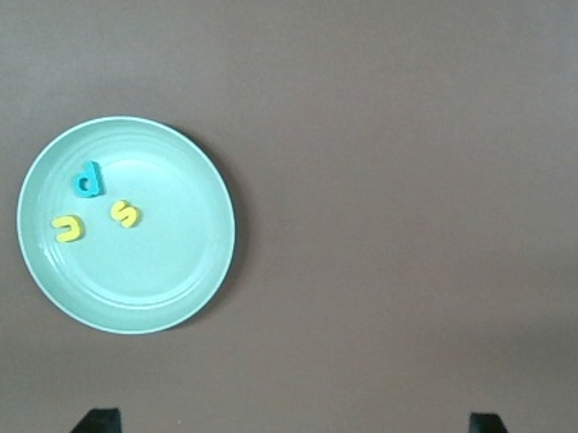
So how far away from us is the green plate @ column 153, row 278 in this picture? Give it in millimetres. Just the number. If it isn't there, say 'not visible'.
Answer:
566
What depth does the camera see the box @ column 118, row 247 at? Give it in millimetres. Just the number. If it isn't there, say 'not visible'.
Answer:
not visible
